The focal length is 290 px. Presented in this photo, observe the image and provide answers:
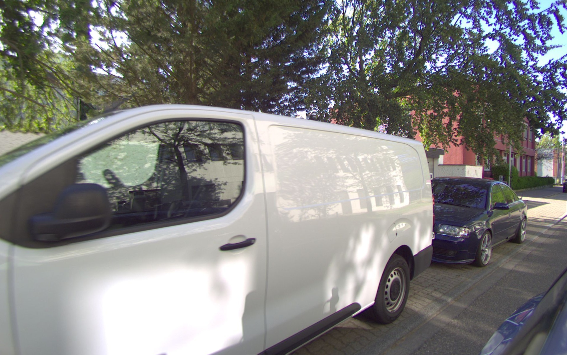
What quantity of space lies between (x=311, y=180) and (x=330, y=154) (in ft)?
1.15

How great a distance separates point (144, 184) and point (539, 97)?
918 cm

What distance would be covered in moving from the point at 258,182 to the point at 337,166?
0.78m

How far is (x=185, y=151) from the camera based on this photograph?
154 centimetres

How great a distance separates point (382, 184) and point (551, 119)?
721 centimetres

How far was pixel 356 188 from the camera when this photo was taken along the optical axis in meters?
2.49

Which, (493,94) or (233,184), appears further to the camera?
(493,94)

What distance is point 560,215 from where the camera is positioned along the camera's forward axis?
11.0m

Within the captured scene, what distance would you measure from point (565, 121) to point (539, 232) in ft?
9.11

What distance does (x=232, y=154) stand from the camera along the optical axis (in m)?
1.80

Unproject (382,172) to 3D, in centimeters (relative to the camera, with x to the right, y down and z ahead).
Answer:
(99, -1, 282)

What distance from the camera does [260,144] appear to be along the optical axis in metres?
1.74

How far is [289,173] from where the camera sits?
176 cm

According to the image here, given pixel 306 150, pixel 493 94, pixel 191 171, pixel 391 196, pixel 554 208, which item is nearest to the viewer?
pixel 191 171

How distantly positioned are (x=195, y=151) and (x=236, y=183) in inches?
11.9

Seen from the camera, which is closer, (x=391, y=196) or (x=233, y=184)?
(x=233, y=184)

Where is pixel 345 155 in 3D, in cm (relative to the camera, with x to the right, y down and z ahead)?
(56, -15, 248)

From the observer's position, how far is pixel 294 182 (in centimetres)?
205

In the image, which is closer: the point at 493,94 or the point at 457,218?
the point at 457,218

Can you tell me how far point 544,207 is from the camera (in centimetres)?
1324

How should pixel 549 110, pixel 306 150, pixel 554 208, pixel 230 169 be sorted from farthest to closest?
1. pixel 554 208
2. pixel 549 110
3. pixel 306 150
4. pixel 230 169

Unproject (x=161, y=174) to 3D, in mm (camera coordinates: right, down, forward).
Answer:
(-633, 5, 1573)

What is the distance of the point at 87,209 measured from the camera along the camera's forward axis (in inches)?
102
